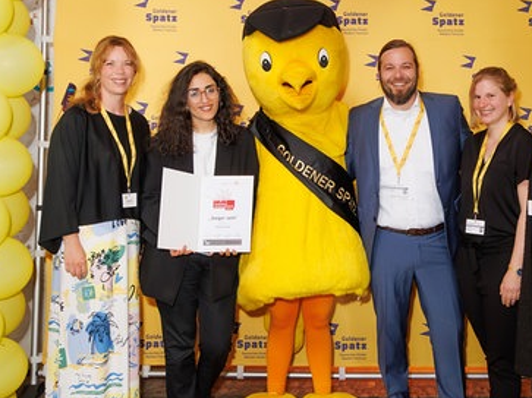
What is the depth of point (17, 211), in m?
3.189
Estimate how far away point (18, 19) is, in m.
3.188
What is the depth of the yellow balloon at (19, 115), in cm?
318.8
